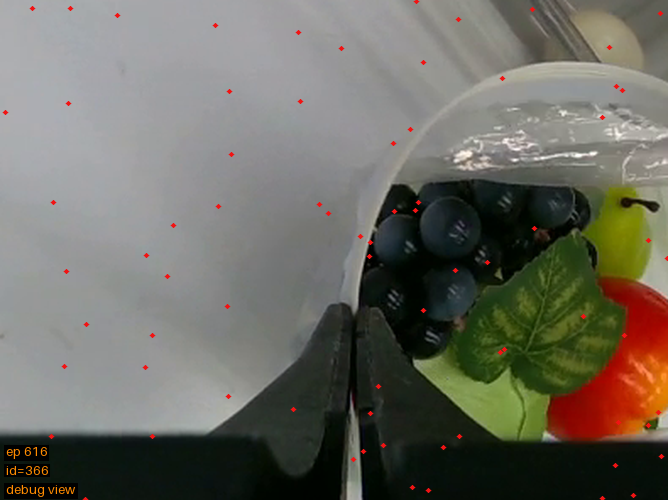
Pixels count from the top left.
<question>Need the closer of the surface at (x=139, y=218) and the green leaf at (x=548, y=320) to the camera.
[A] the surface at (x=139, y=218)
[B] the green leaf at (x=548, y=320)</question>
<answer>[B]</answer>
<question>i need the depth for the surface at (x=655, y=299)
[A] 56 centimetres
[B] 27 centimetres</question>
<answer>[B]</answer>
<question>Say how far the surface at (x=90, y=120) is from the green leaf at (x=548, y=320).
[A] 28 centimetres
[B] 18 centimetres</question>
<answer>[A]</answer>
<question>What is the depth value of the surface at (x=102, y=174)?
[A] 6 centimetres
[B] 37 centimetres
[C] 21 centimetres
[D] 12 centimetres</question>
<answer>[B]</answer>
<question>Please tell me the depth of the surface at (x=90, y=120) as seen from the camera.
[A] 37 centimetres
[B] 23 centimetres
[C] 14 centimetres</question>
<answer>[A]</answer>
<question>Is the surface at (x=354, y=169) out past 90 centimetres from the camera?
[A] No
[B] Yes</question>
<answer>[A]</answer>
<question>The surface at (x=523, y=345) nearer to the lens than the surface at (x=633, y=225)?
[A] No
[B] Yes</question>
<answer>[B]</answer>
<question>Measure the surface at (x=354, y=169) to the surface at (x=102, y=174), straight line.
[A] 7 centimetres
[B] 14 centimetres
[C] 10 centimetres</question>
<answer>[B]</answer>
